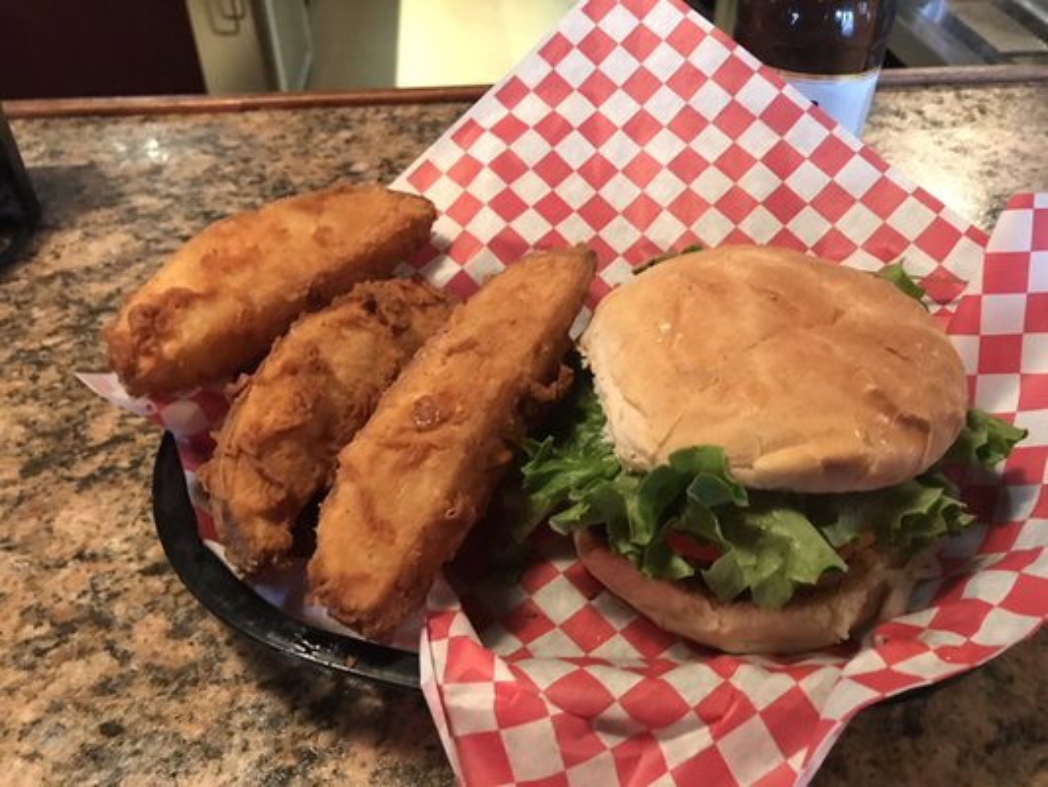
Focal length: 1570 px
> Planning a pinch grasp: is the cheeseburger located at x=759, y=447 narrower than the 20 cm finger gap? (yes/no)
yes
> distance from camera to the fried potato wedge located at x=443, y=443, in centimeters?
44.6
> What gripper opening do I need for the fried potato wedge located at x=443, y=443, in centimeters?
4.0
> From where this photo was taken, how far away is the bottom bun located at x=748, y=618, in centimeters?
42.4
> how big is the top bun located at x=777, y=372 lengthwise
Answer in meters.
0.110
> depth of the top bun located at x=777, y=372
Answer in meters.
0.435
